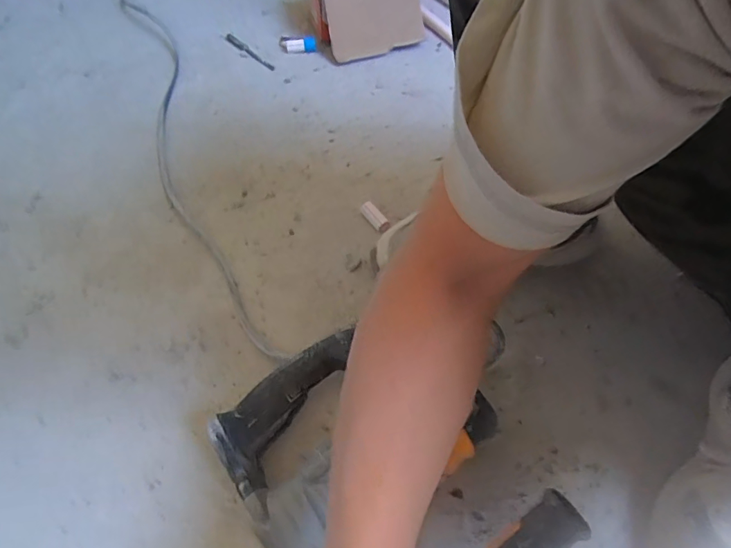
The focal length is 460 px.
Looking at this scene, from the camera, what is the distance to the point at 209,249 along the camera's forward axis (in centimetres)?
62.1

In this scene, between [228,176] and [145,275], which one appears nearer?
[145,275]

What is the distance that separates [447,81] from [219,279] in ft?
1.65

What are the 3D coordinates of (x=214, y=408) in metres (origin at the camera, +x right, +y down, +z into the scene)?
(-0.167, 0.150, 0.514)

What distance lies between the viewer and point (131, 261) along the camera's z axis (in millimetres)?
618

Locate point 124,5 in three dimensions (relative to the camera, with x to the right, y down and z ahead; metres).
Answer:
(-0.479, -0.532, 0.918)

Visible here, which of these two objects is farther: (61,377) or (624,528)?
(61,377)

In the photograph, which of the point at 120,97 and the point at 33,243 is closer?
the point at 33,243

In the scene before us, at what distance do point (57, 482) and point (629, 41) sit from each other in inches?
23.42

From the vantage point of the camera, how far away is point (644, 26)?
0.17m

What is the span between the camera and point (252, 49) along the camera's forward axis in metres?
0.85

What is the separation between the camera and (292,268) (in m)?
0.61

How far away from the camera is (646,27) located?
16.9 cm

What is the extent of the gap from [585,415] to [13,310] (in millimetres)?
691

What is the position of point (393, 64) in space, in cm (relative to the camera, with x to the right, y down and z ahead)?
(4.9, -37.1, 81.6)

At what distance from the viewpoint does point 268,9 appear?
93.5 cm

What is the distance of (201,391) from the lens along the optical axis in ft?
1.73

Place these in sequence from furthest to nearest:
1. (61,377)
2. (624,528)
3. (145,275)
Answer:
(145,275) → (61,377) → (624,528)

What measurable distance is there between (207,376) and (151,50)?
665mm

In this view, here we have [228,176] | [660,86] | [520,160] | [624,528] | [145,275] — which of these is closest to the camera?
[660,86]

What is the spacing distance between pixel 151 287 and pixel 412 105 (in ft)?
1.62

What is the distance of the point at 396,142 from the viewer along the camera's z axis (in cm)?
72.3

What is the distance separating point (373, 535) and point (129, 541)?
32.6 centimetres
